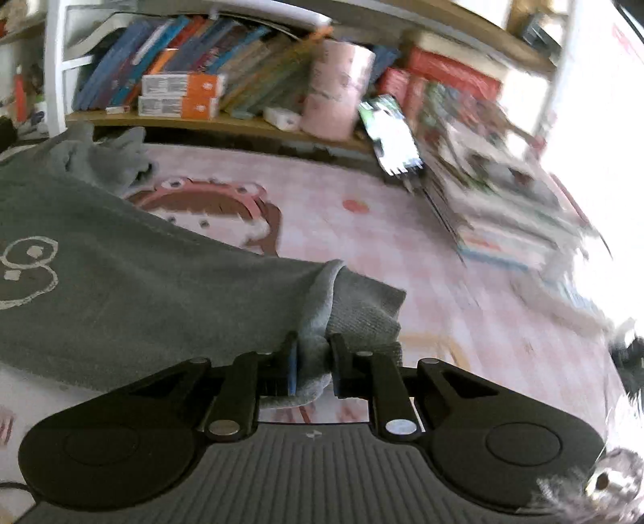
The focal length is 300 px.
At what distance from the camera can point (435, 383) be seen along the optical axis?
0.071 metres

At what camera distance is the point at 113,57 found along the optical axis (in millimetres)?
387

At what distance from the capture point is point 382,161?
0.453 m

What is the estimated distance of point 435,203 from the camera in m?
0.409

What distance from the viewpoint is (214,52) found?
40.8 centimetres

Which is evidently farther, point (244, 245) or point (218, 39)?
point (218, 39)

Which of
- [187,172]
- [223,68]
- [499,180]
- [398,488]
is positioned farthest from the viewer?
[223,68]

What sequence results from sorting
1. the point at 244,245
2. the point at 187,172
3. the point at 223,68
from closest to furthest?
the point at 244,245, the point at 187,172, the point at 223,68

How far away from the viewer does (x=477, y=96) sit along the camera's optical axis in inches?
17.48

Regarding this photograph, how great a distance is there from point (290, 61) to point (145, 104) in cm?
26.4

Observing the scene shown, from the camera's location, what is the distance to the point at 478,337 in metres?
0.241

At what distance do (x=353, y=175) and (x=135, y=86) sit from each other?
458mm

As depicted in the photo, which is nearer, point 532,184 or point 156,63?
point 532,184

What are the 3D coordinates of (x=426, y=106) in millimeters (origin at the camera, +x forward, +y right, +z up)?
(459, 209, 291)

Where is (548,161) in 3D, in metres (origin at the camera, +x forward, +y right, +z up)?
(0.421, 0.460, 0.206)

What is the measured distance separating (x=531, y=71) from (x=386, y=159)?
15.59 inches

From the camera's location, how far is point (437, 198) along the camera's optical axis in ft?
1.320

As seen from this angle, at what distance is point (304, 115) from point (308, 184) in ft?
0.464

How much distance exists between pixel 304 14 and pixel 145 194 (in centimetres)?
32.2

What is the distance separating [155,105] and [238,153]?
7.53 inches

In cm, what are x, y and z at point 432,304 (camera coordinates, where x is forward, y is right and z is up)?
(26.4, 11.3, -3.5)

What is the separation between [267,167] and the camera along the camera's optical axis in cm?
41.7
